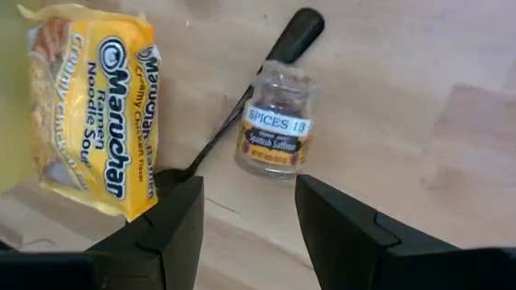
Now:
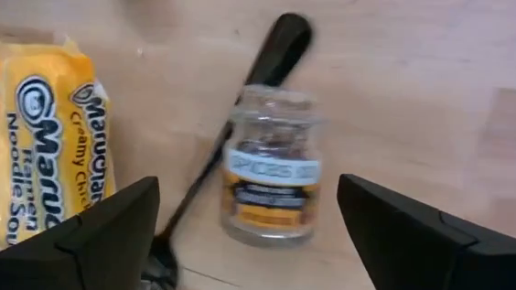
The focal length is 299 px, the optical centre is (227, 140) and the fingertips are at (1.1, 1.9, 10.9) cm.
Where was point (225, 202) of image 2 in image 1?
[240, 142]
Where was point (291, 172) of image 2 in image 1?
[290, 125]
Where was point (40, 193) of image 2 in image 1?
[109, 123]
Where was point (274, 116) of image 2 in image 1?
[283, 85]
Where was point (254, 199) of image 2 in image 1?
[261, 142]
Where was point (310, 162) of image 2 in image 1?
[304, 120]
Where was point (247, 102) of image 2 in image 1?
[265, 72]
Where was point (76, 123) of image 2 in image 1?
[139, 74]
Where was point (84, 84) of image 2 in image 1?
[147, 46]
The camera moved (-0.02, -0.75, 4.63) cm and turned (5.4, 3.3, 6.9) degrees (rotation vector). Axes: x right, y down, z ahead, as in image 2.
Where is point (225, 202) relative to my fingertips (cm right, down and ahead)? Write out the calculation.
Same point in image 1: (240, 142)
Lens distortion: small
Without the rotation = (240, 142) rotated by (-5.4, -3.3, -6.9) degrees = (225, 170)
Shift in y = 170 - 202 = -32 px
Pixels from centre = 170 - 140 = 30 px
Depth = (focal length * move down - pixels from centre * move ahead) / shift = (299 * (-0.75) - 30 * 4.63) / (-32) = (-224.25 - 138.9) / (-32) = -363.15 / (-32) = 11.3 cm
Right of the camera = (x - centre x) * depth / focal length = (225 - 227) * 11.3 / 299 = -0.1 cm
Down from the camera = (y - centre y) * depth / focal length = (202 - 140) * 11.3 / 299 = 2.3 cm
From the fingertips = (right, down, depth) - fingertips = (-0.1, 2.3, 11.3) - (1.1, 1.9, 10.9) = (-1.2, 0.4, 0.4) cm
Between the fingers? yes
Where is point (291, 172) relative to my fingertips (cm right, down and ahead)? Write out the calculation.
Same point in image 1: (290, 125)
Lens distortion: small
Without the rotation = (290, 125) rotated by (-5.4, -3.3, -6.9) degrees = (272, 147)
Shift in y = 147 - 172 = -25 px
Pixels from centre = 147 - 140 = 7 px
Depth = (focal length * move down - pixels from centre * move ahead) / shift = (299 * (-0.75) - 7 * 4.63) / (-25) = (-224.25 - 32.41) / (-25) = -256.66 / (-25) = 10.3 cm
Right of the camera = (x - centre x) * depth / focal length = (291 - 227) * 10.3 / 299 = 2.2 cm
Down from the camera = (y - centre y) * depth / focal length = (172 - 140) * 10.3 / 299 = 1.1 cm
From the fingertips = (right, down, depth) - fingertips = (2.2, 1.1, 10.3) - (1.1, 1.9, 10.9) = (1.1, -0.8, -0.6) cm
Between the fingers? yes
